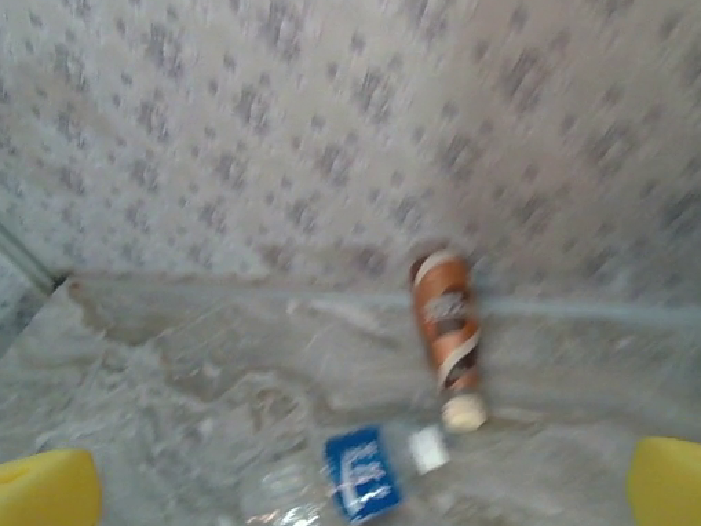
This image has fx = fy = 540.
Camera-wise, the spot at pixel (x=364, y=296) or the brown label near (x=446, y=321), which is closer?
The brown label near (x=446, y=321).

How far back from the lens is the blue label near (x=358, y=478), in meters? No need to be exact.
0.40 meters.

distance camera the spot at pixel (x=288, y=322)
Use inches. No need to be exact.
24 inches.

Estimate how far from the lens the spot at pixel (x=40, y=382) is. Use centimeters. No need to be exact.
66 centimeters.

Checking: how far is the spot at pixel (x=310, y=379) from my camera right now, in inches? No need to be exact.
21 inches.

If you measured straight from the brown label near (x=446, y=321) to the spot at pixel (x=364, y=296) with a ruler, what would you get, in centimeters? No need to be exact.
14 centimeters.

